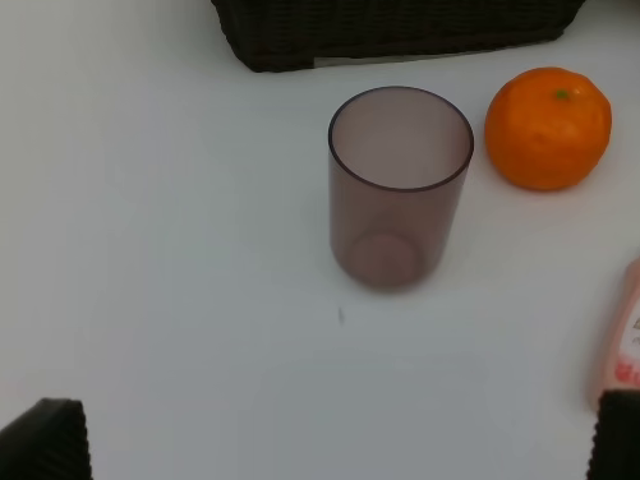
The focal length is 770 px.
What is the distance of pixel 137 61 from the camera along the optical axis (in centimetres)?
55.5

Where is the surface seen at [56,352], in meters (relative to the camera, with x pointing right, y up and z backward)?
(-0.139, -0.059, -0.411)

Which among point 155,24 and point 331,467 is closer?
point 331,467

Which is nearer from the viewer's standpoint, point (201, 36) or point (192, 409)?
point (192, 409)

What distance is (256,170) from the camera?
0.495 m

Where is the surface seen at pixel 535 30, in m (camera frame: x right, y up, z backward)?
(0.151, 0.147, -0.545)

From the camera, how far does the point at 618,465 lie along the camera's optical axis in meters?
0.106

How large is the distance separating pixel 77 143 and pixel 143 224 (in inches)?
3.31

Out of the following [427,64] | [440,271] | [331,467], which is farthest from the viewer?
[427,64]

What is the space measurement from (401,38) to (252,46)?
103 mm

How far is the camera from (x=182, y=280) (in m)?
0.442

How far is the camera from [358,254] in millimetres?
417

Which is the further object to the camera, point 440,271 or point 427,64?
point 427,64

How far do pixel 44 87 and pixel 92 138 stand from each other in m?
0.064

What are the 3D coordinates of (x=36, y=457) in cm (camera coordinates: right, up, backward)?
(-3.4, -2.6, -9.5)

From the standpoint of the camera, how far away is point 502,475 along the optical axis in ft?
1.246

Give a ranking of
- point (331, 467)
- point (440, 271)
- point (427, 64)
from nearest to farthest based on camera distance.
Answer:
point (331, 467)
point (440, 271)
point (427, 64)

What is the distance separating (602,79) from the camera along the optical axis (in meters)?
0.557

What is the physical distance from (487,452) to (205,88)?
30.7cm

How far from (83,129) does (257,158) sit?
118 mm

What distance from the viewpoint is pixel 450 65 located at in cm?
56.1

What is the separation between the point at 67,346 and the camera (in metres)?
0.414

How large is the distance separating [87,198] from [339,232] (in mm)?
165
